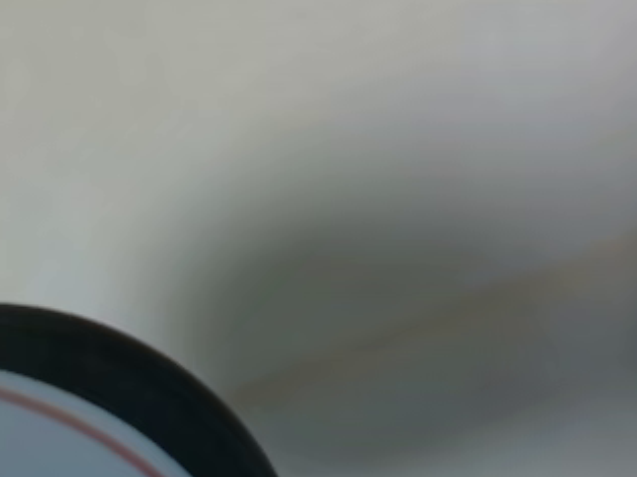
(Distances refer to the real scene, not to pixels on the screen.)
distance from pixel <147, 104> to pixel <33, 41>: 3.0 centimetres
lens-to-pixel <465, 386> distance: 30.9 centimetres
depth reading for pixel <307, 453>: 30.7 centimetres
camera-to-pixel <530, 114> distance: 30.3 centimetres
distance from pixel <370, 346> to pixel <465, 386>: 2.6 centimetres
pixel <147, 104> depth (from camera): 29.4 centimetres
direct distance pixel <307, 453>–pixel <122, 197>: 7.9 centimetres
